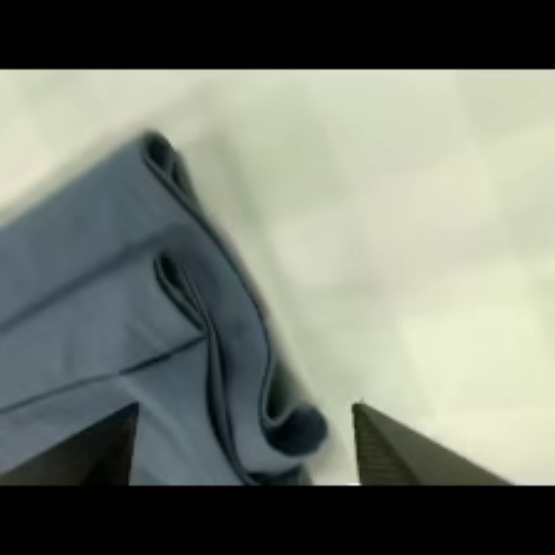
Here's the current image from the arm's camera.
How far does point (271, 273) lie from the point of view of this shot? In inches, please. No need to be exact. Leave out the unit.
10
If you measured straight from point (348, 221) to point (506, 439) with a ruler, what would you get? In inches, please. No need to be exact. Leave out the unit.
4
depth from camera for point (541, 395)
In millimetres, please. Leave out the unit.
207
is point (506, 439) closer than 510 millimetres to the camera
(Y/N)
Y
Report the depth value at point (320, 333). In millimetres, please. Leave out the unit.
247
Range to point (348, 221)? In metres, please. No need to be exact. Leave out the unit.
0.22
